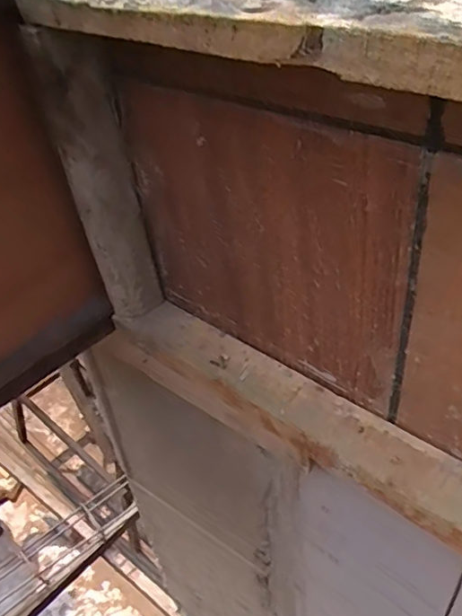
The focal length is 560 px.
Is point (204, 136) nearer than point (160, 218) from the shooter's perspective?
Yes

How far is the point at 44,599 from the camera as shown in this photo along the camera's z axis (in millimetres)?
1561

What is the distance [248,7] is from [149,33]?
8.4cm

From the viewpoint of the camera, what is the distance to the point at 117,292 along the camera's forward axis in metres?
0.67

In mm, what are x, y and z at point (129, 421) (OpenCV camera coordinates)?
(-183, 205, 1007)

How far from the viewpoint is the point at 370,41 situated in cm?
28.3

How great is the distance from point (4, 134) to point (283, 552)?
31.23 inches

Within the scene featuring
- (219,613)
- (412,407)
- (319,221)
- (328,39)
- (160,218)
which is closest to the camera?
(328,39)

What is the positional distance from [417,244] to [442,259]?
0.066ft

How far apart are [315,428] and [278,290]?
140mm

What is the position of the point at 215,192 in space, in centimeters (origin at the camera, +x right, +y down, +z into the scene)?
(-1.5, -11.0, 53.4)

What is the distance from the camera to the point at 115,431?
3.482ft

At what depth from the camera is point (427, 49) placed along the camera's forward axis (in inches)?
10.47

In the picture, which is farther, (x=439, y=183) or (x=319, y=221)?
(x=319, y=221)

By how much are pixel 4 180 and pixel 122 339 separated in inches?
11.45

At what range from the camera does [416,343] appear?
0.46 m

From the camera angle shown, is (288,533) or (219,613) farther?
(219,613)

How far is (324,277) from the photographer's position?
0.49 meters

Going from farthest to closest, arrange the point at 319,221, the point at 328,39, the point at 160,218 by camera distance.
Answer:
1. the point at 160,218
2. the point at 319,221
3. the point at 328,39

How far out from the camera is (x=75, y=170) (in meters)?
0.55

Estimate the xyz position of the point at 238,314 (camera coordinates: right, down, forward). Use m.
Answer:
(0.008, 0.008, 0.628)

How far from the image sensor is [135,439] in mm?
1045

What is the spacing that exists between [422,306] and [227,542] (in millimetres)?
790
